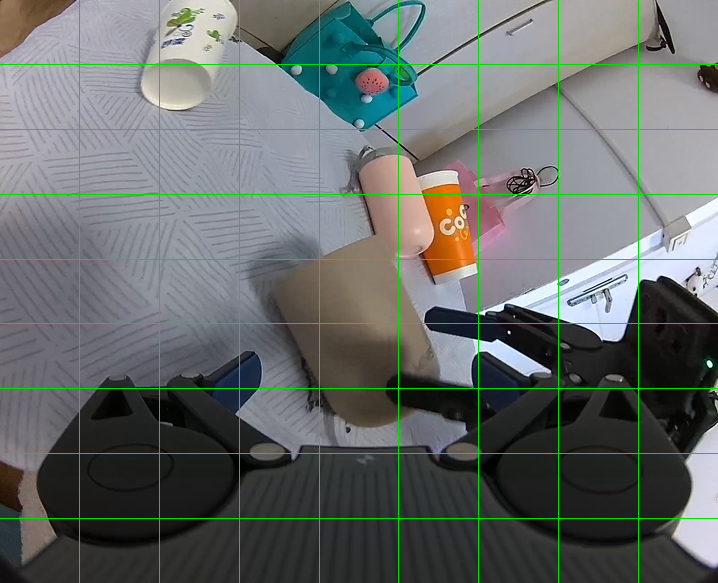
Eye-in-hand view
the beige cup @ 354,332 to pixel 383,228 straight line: 18 cm
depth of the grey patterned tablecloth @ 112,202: 14 cm
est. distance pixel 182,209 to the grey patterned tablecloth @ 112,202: 5 cm
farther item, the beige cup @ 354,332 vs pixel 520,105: Pixel 520,105
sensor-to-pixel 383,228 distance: 33 cm
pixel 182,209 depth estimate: 18 cm
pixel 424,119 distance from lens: 106 cm
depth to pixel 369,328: 17 cm
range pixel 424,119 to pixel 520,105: 39 cm
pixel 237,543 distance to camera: 4 cm
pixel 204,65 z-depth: 16 cm
